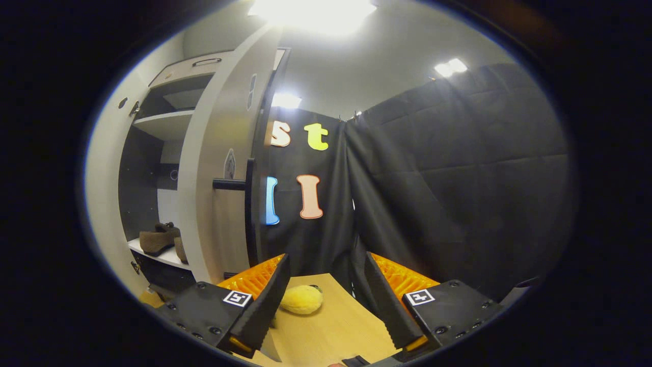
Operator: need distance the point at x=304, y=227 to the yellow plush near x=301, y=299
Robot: 559 millimeters
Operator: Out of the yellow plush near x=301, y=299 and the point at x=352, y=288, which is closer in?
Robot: the yellow plush near x=301, y=299
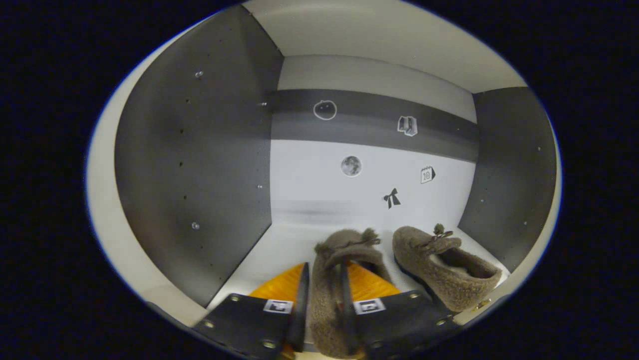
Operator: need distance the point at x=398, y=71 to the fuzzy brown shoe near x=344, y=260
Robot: 399 millimeters
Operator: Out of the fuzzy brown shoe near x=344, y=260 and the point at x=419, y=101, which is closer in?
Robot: the fuzzy brown shoe near x=344, y=260
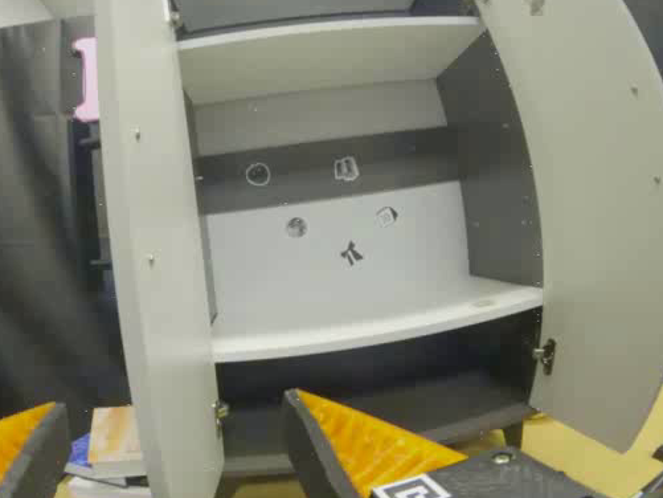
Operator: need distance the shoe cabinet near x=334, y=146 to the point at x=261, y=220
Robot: 212 millimeters
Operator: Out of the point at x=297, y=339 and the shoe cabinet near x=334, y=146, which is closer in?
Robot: the point at x=297, y=339
